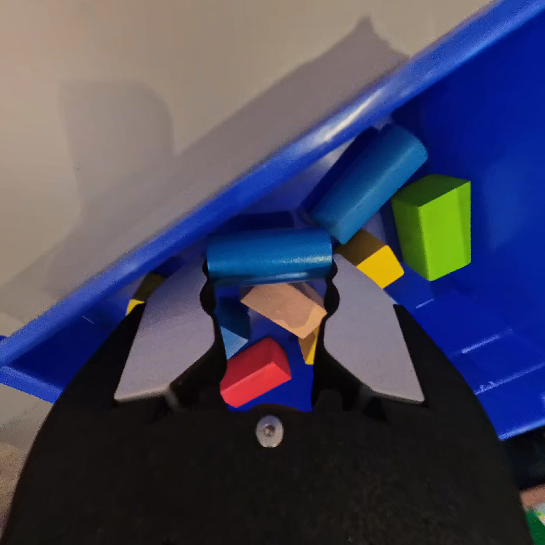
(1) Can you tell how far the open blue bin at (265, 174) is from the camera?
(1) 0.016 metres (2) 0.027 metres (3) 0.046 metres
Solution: 3
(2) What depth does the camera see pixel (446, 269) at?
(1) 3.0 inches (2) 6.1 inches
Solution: 2
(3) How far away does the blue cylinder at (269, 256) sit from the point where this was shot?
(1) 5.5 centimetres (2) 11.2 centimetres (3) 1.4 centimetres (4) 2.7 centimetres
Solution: 2
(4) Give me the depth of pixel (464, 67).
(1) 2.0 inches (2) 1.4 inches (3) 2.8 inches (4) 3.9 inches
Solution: 4
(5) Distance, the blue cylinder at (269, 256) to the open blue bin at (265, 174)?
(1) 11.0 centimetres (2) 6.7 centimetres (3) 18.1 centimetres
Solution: 2
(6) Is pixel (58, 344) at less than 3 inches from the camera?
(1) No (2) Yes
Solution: 1
